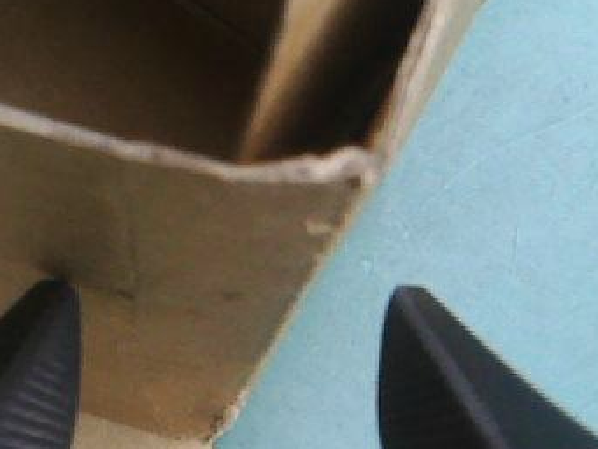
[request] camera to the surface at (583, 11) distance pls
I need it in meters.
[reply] approx. 0.309 meters
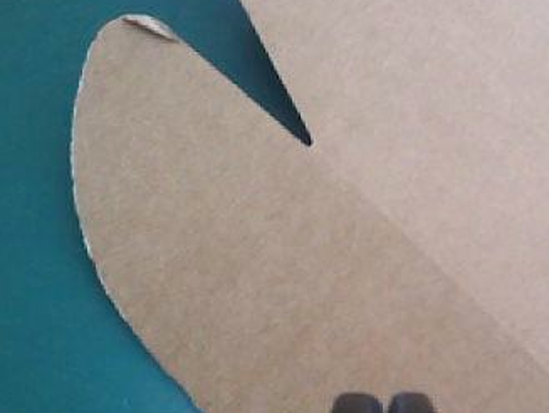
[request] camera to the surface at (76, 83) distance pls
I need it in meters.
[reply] approx. 0.358 meters
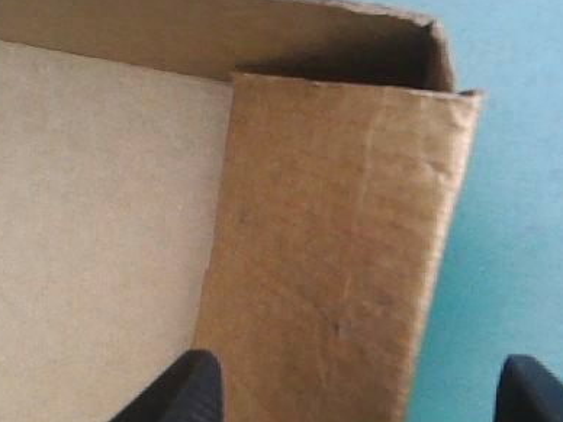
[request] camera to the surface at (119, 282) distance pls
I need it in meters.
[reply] approx. 0.243 meters
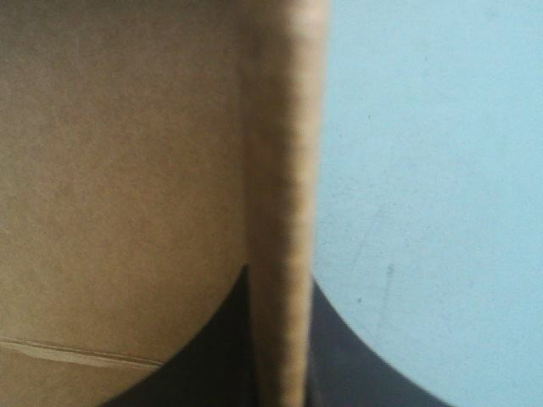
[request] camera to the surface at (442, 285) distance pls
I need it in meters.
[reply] approx. 0.361 meters
